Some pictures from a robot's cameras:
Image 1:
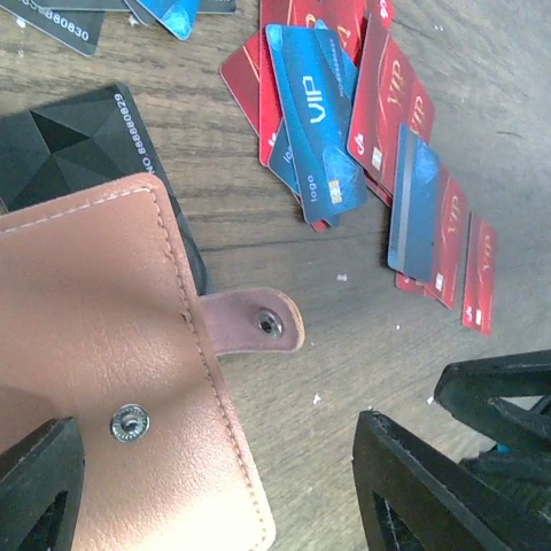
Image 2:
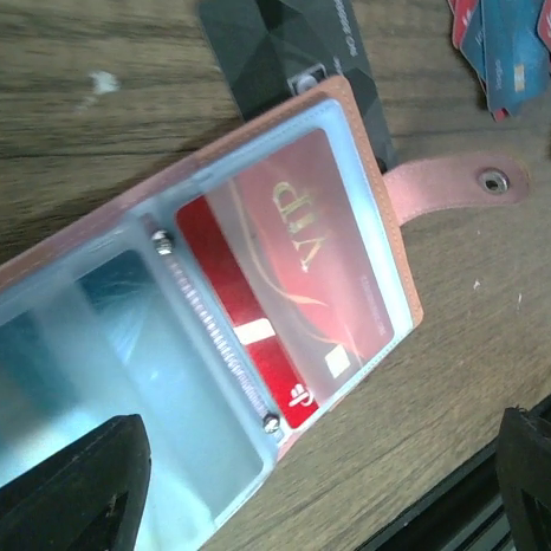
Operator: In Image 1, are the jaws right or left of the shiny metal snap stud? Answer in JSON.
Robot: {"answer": "right"}
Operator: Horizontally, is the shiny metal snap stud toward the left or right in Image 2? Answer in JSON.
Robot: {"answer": "right"}
